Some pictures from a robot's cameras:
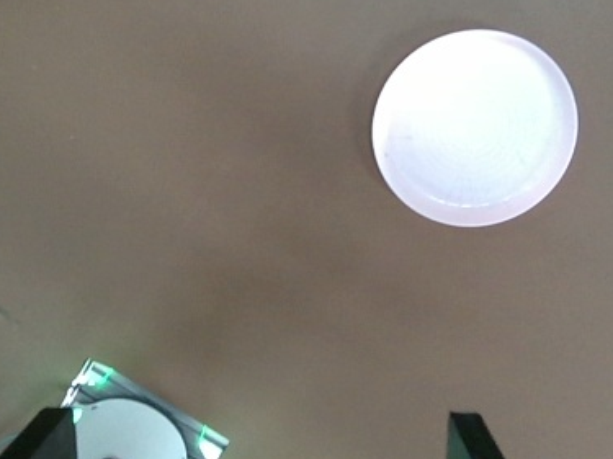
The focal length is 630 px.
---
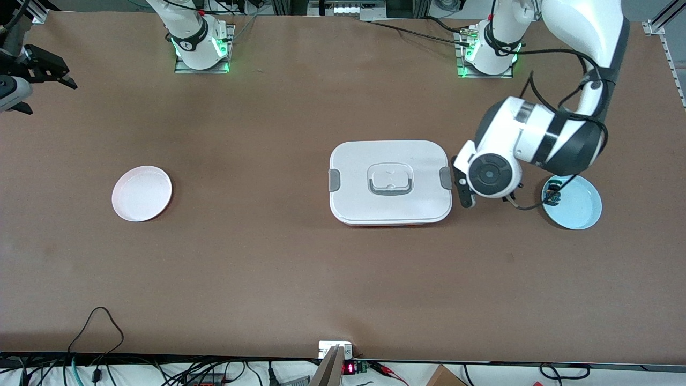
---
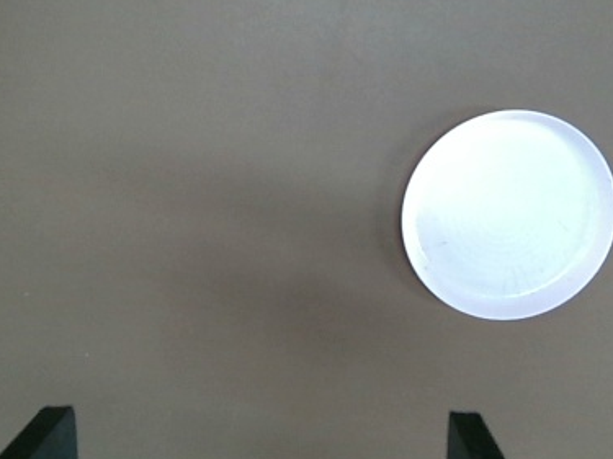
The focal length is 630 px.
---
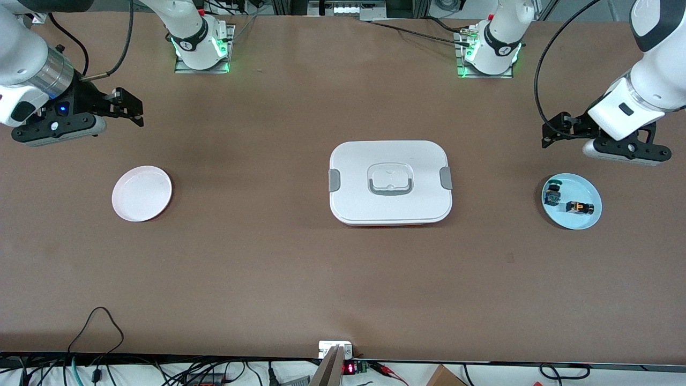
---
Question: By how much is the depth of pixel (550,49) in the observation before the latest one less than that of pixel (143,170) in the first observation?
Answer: 13.4 centimetres.

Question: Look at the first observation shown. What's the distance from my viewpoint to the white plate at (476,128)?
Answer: 58.9 centimetres.

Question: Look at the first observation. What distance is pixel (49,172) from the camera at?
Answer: 67.4 centimetres.

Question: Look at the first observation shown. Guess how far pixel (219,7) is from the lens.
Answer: 58.6 centimetres.

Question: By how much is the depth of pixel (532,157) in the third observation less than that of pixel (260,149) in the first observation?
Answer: 9.2 centimetres.

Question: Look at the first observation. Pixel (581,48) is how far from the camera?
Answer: 55.5 centimetres.

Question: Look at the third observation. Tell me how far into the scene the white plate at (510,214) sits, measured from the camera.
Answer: 55.4 centimetres.

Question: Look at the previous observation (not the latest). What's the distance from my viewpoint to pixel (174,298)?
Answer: 58.5 centimetres.

